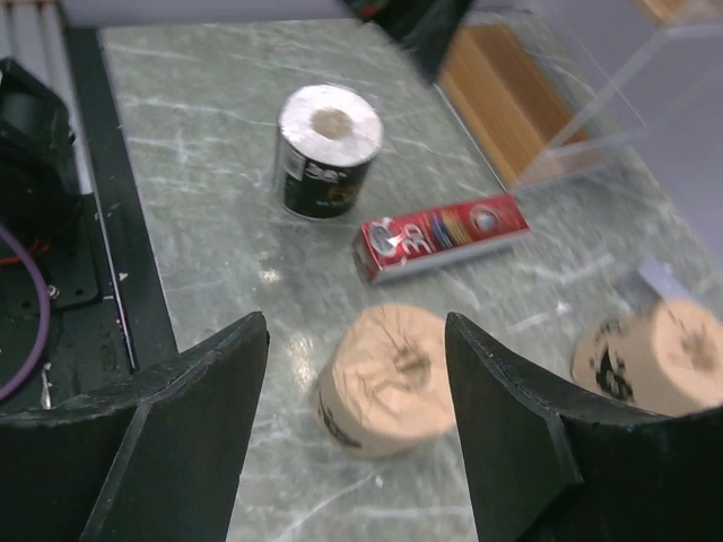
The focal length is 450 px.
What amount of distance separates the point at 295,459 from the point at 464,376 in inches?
12.52

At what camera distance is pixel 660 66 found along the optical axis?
0.637 m

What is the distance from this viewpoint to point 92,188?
17.63 inches

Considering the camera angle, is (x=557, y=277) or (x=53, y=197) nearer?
(x=53, y=197)

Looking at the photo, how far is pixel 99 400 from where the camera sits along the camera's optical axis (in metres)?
0.076

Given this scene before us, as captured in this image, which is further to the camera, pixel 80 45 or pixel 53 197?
pixel 80 45

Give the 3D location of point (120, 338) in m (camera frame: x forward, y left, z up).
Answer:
(0.392, 0.222, -0.062)

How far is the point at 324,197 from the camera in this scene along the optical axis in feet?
1.471

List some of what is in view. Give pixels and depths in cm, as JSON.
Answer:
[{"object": "tan roll", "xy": [390, 378], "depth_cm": 31.7}]

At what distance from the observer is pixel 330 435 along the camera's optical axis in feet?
1.263

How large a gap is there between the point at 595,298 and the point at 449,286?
0.647 feet

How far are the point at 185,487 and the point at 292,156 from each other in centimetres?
36.0

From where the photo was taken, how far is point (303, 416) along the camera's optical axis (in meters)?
0.402

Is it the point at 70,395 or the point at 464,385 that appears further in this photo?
the point at 70,395

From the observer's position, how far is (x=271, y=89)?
1.831 ft

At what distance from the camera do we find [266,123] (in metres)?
0.533

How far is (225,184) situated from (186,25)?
25.3 cm

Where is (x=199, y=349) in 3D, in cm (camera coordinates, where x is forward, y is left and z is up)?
(10.7, 4.1, -2.0)
